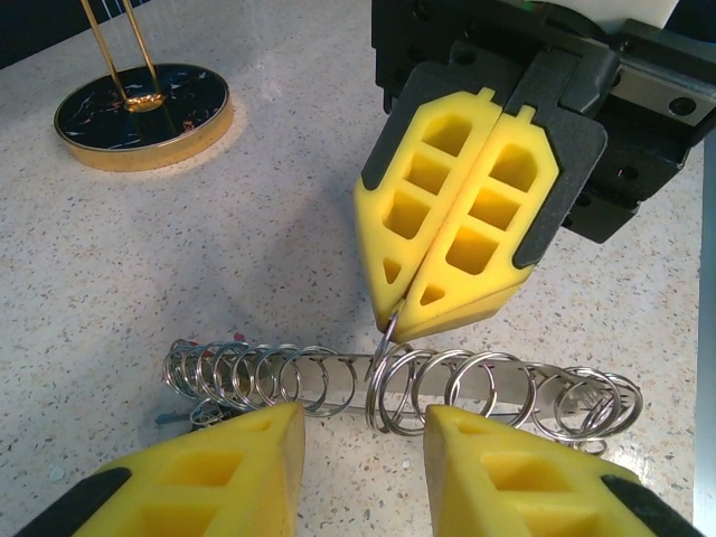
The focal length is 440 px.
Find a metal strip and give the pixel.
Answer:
(341,367)

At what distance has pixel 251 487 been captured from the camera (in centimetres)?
6.1

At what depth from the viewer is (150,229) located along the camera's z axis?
323mm

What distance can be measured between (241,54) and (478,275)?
49.8 centimetres

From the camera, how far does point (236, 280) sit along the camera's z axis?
0.959ft

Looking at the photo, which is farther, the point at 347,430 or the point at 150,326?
the point at 150,326

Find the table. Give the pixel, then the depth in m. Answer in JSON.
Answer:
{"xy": [168, 257], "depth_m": 0.305}

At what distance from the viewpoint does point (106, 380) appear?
0.247 m

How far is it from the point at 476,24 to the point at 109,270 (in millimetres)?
282

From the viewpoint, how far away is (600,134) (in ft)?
0.340

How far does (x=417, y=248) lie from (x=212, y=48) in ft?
1.692

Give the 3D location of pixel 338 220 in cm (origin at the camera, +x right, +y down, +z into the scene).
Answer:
(-1.5, -3.5, 32.8)

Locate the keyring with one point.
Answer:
[378,394]

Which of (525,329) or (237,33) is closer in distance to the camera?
(525,329)

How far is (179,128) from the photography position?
0.372 meters

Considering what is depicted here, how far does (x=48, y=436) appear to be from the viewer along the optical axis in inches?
8.93

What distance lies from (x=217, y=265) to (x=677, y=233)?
33.2 centimetres

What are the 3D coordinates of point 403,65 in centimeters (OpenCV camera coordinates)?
(1.5, -6.6, 14.2)

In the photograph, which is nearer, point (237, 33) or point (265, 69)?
point (265, 69)

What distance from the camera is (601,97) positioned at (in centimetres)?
10.7
